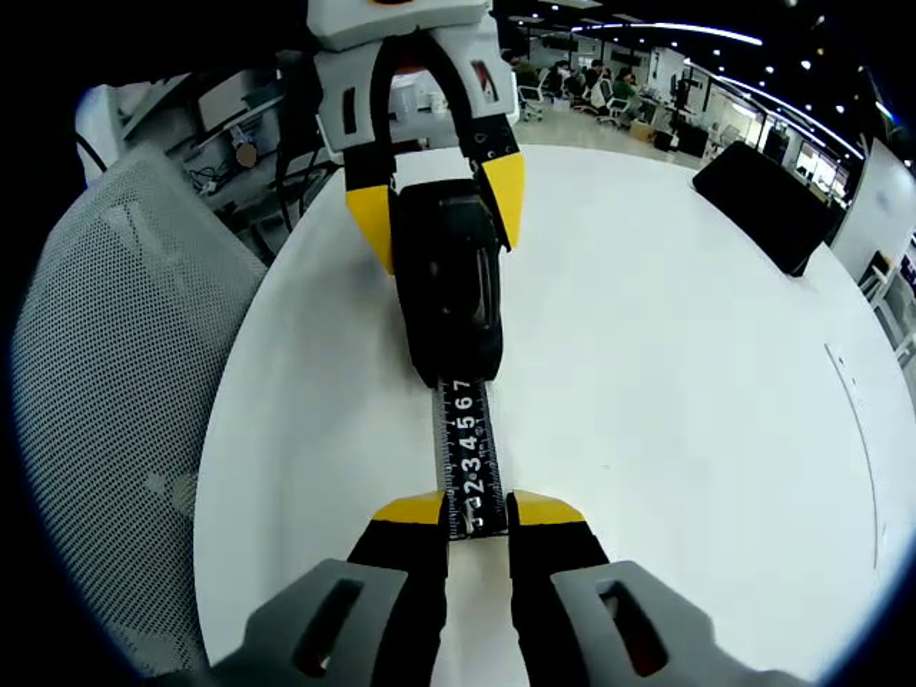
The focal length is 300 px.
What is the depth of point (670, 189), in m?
0.33
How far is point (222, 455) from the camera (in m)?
0.13
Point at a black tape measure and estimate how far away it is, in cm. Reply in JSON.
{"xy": [473, 483], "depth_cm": 11.4}
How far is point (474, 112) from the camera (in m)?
0.11
